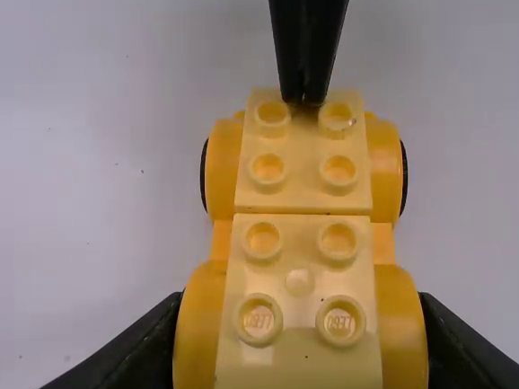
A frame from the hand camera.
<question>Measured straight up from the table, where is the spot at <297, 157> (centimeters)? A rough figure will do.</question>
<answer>about 4 centimeters</answer>
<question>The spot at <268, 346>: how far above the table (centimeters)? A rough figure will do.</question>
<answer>about 4 centimeters</answer>
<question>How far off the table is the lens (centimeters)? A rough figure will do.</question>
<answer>about 11 centimeters</answer>
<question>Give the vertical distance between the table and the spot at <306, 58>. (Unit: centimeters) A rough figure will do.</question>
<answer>about 6 centimeters</answer>
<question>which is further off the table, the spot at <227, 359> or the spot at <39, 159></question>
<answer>the spot at <227, 359></answer>
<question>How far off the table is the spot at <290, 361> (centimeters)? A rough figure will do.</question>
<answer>about 4 centimeters</answer>
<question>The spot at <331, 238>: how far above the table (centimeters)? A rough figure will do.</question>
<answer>about 4 centimeters</answer>
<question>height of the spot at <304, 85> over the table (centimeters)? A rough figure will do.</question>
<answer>about 5 centimeters</answer>
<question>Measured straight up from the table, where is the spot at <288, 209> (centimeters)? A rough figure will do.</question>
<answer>about 4 centimeters</answer>
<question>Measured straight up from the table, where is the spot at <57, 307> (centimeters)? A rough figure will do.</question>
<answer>about 0 centimeters</answer>
